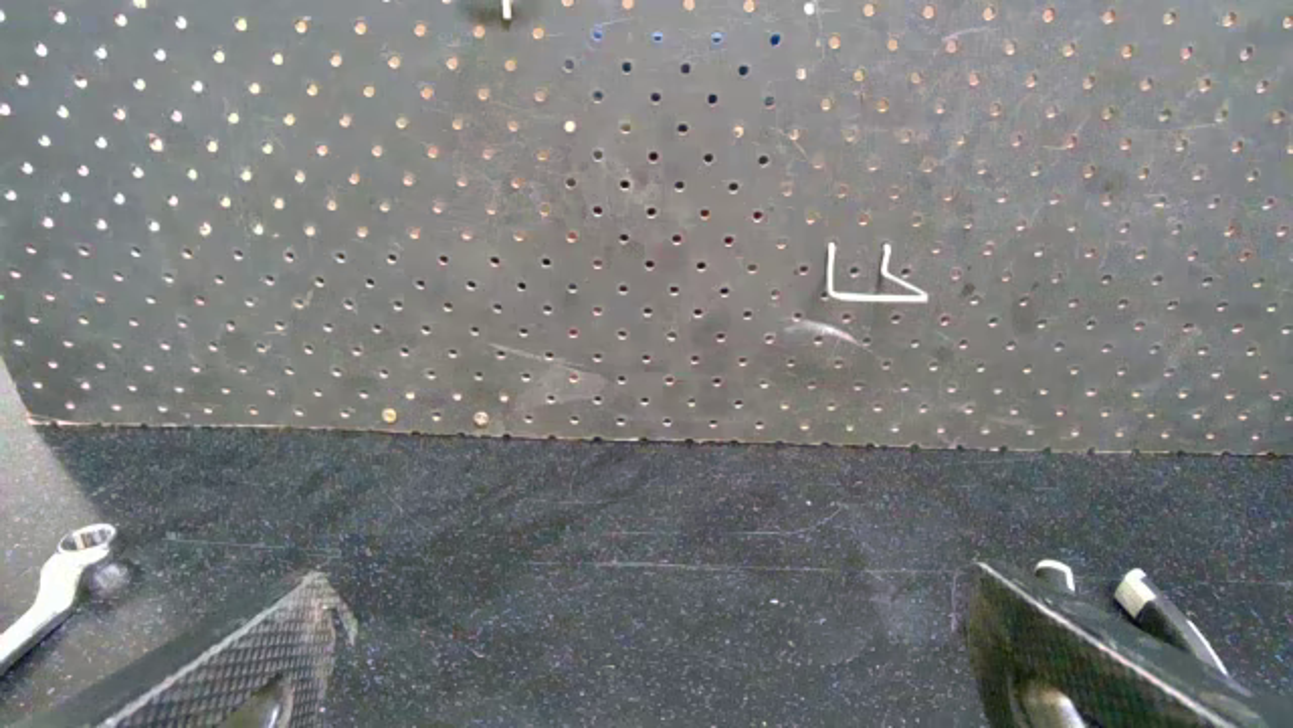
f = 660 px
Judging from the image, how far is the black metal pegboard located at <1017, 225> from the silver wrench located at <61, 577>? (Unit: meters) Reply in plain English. The distance from the black metal pegboard located at <1017, 225> to the silver wrench located at <61, 577> is 0.46 m.
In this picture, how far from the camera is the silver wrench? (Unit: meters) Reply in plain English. The camera sees the silver wrench at a depth of 0.28 m.
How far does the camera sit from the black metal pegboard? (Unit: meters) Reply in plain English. Measured from the camera, the black metal pegboard is 0.32 m away.
